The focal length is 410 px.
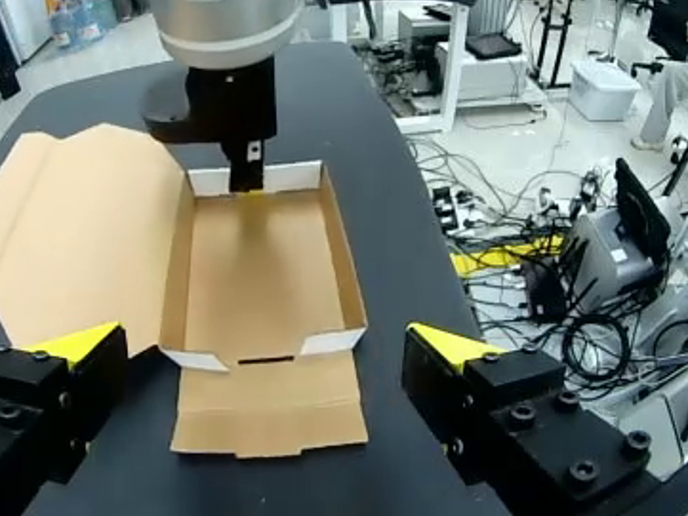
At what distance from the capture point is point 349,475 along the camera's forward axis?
0.838 ft

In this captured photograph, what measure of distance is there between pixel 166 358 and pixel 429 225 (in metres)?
0.274

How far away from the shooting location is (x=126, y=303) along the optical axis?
26.9 cm

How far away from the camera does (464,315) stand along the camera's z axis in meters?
0.337

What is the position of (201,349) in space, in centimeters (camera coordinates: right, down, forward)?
(-11.3, 7.8, 30.9)

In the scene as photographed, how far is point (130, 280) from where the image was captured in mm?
282

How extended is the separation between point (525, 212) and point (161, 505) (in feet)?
5.008

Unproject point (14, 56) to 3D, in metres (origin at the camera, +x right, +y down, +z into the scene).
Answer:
(-3.077, -1.816, 2.481)

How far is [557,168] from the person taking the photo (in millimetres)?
1630

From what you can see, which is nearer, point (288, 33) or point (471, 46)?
point (288, 33)

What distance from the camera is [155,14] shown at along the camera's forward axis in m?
0.186

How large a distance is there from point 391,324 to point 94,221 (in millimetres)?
265

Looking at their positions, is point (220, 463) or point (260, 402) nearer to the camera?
point (220, 463)

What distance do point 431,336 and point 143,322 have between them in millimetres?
232

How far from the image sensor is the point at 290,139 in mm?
486

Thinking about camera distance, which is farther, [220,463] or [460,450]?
[220,463]

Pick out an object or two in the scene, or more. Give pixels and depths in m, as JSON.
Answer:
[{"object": "box", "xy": [256, 284], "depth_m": 0.352}]

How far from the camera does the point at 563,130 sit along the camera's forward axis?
181.8 cm
